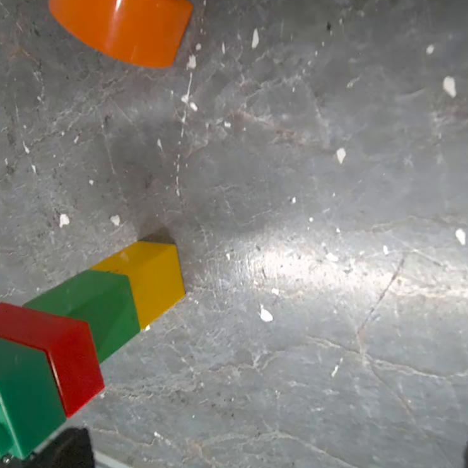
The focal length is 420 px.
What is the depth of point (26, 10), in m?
0.250
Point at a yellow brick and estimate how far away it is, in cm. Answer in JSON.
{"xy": [147, 262], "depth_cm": 23.4}
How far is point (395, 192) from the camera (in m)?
0.183
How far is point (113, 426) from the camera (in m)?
0.347
